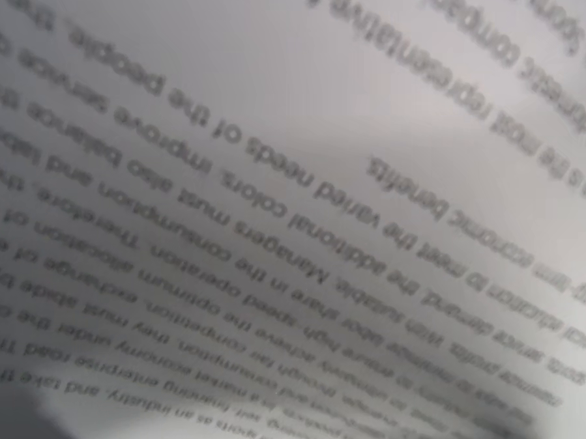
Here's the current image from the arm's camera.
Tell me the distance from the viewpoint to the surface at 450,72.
About 2 in
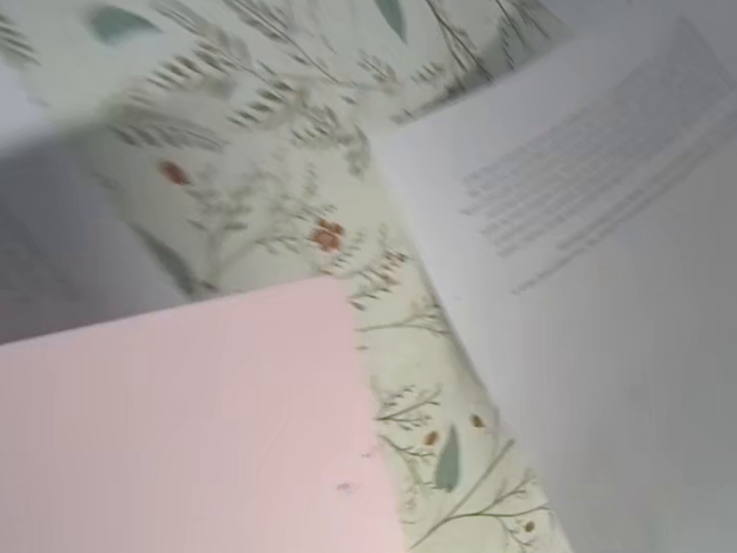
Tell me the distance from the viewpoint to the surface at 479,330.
About 13 in
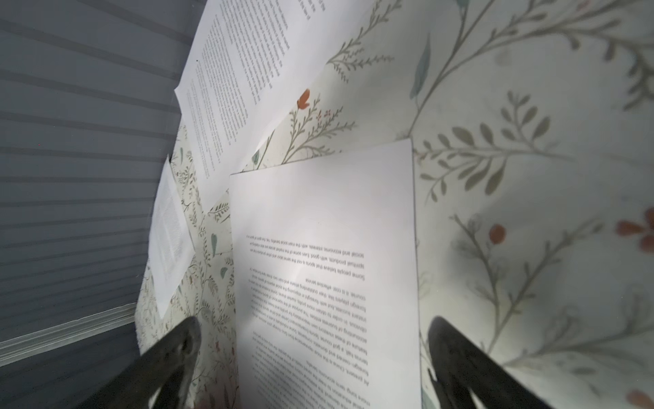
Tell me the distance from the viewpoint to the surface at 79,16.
About 11 in
